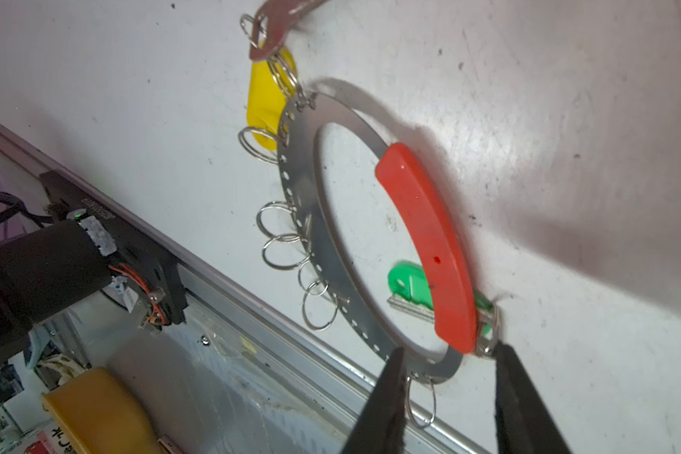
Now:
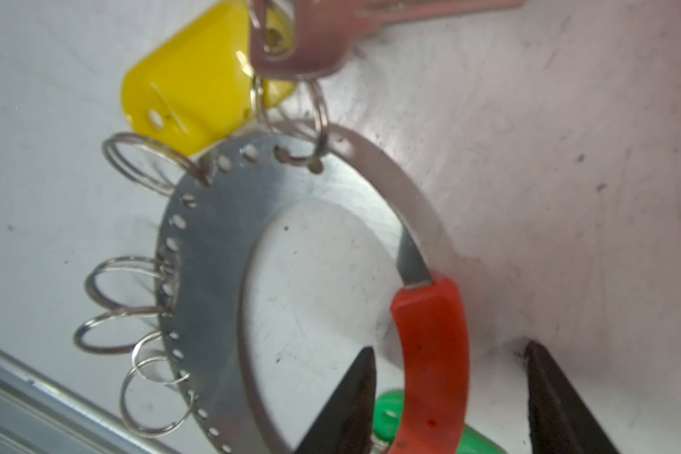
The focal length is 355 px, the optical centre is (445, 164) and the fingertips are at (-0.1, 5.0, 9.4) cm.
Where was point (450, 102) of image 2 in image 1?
[363, 51]
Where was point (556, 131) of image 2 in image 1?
[419, 40]
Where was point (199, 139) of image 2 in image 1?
[275, 122]
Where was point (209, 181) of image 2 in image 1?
[286, 143]
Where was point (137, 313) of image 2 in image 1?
[286, 237]
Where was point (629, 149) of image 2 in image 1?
[463, 30]
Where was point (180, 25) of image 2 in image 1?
[251, 69]
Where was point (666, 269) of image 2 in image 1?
[531, 108]
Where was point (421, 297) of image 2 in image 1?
[387, 161]
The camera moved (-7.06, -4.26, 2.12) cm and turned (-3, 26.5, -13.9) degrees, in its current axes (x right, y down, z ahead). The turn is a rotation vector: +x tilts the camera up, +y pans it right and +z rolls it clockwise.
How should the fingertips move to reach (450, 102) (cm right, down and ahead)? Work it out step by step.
Match in image 1: (363, 51)
Lens distortion: small
Without the rotation = (363, 51) rotated by (3, -26.5, 13.9) degrees = (195, -44)
Shift in x = 195 − 450 = -255 px
Pixels from centre = 195 − 445 = -250 px
Depth = (focal length × move right − pixels from centre × move ahead) ÷ shift = (355 × (-7.06) − (-250) × 2.12) ÷ (-255) = (-2506.3 − (-530)) ÷ (-255) = -1976.3 ÷ (-255) = 7.8 cm
Right of the camera = (x − centre x) × depth ÷ focal length = (450 − 445) × 7.8 ÷ 355 = 0.1 cm
Down from the camera = (y − centre y) × depth ÷ focal length = (102 − 164) × 7.8 ÷ 355 = -1.4 cm
From the fingertips = (right, down, depth) − fingertips = (0.1, -1.4, 7.8) − (-0.1, 5.0, 9.4) = (0.2, -6.4, -1.6) cm
If I closed now, would that point be between the fingertips? no
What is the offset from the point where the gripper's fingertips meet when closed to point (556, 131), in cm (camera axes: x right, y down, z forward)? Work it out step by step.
Match in image 1: (419, 40)
Lens distortion: small
Without the rotation = (419, 40) rotated by (3, -26.5, 13.9) degrees = (275, -25)
Shift in x = 275 − 556 = -281 px
Pixels from centre = 275 − 445 = -170 px
Depth = (focal length × move right − pixels from centre × move ahead) ÷ shift = (355 × (-7.06) − (-170) × 2.12) ÷ (-281) = (-2506.3 − (-360.4)) ÷ (-281) = -2145.9 ÷ (-281) = 7.6 cm
Right of the camera = (x − centre x) × depth ÷ focal length = (556 − 445) × 7.6 ÷ 355 = 2.4 cm
Down from the camera = (y − centre y) × depth ÷ focal length = (131 − 164) × 7.6 ÷ 355 = -0.7 cm
From the fingertips = (right, down, depth) − fingertips = (2.4, -0.7, 7.6) − (-0.1, 5.0, 9.4) = (2.5, -5.7, -1.8) cm
If I closed now, would that point be between the fingertips? no
